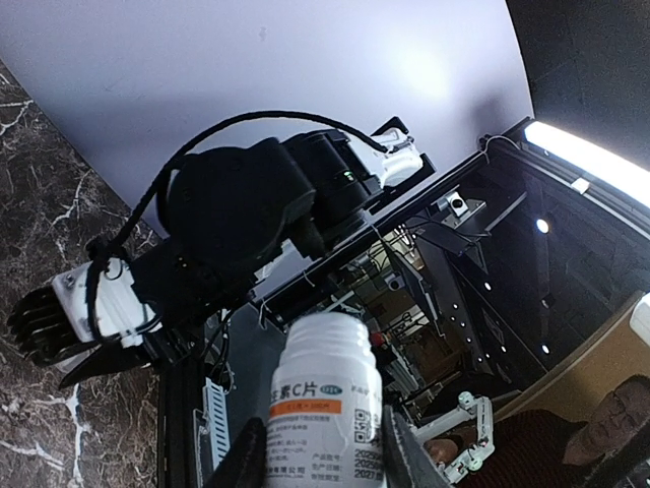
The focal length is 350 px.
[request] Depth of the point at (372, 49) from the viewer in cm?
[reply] ~61.9cm
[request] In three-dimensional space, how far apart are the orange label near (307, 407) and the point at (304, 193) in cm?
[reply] ~11.0cm
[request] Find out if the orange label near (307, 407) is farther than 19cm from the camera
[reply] No
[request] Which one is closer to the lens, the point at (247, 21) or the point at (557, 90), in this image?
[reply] The point at (247, 21)
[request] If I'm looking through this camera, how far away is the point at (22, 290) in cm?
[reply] ~27.3cm
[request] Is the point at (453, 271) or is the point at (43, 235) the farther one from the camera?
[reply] The point at (453, 271)
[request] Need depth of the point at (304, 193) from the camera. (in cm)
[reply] ~16.8cm
